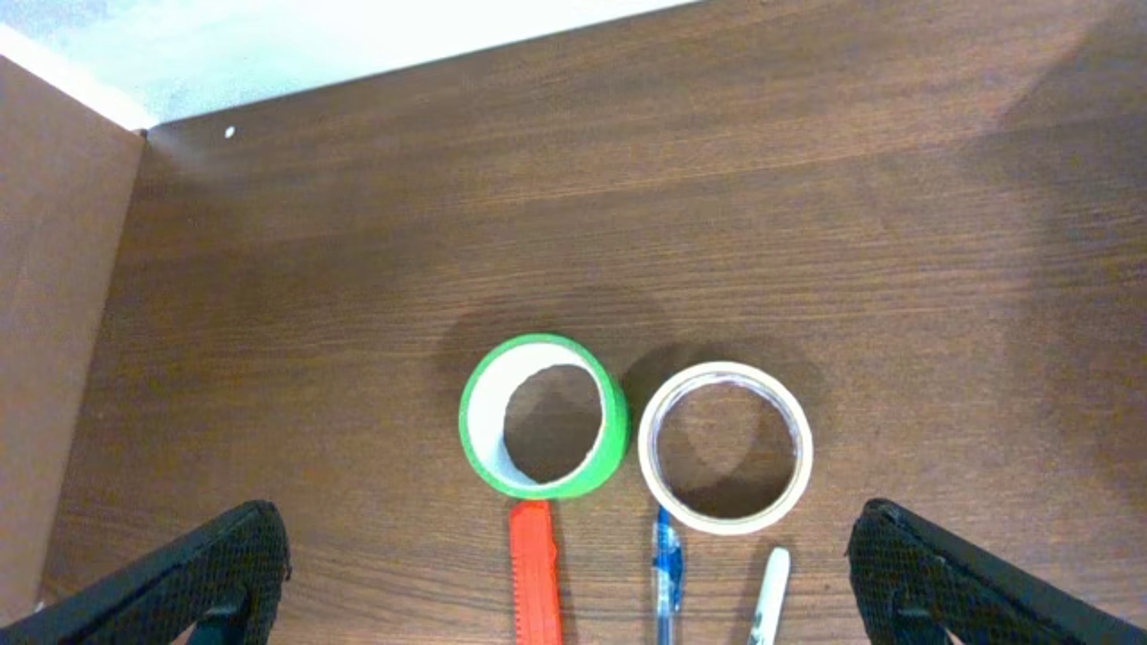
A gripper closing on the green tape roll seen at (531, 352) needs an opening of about 9.4 cm.
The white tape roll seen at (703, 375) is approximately 9.1 cm in width.
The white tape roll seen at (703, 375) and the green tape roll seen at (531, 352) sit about 10.1 cm from each other.
